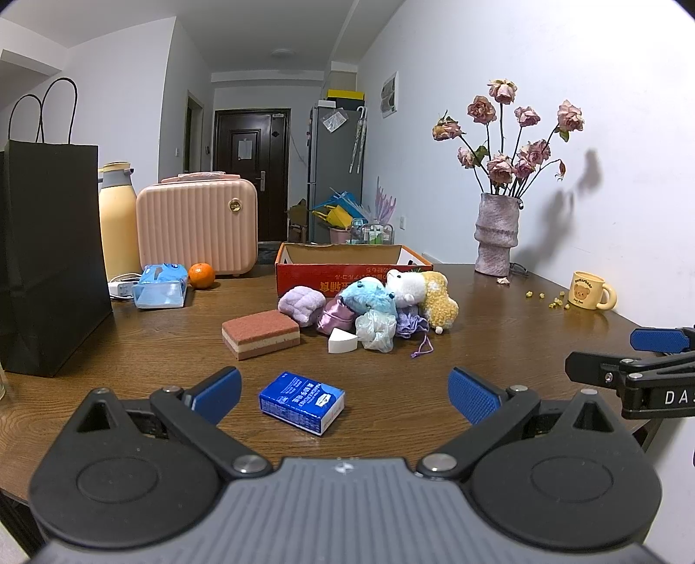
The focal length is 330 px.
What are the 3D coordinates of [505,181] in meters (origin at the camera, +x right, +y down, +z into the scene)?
(0.389, -0.265, 0.693)

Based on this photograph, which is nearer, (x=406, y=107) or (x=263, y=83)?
(x=406, y=107)

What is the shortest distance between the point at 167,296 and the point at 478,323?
0.59 meters

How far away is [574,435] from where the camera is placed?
0.06 m

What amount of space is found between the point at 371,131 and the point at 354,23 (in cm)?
113.3

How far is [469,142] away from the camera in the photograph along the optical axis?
4.286 ft

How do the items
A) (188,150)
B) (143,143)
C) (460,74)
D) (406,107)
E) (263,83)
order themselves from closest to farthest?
(460,74) → (406,107) → (143,143) → (188,150) → (263,83)

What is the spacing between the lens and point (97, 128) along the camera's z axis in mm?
2079

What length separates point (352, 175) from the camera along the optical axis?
323.0 centimetres

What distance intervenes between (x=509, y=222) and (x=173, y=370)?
87.3 centimetres

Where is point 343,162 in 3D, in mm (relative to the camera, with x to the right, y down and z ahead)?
(-26, -1317, 3166)

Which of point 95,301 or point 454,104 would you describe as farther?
point 454,104

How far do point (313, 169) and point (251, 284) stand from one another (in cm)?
270.0

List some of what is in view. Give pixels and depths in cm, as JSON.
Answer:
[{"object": "blue plush", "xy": [369, 297], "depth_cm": 47.0}, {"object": "lilac plush", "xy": [302, 304], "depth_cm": 48.5}, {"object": "cream flask", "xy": [117, 221], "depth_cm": 64.8}, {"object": "white wedge sponge", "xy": [341, 343], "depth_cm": 44.8}, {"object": "pink case", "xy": [198, 226], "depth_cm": 69.2}, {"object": "bear mug", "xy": [591, 291], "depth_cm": 63.1}]

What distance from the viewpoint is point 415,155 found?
1.93 metres

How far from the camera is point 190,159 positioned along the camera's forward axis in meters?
3.70

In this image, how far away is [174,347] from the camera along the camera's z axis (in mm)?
431

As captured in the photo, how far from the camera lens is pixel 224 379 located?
121 mm
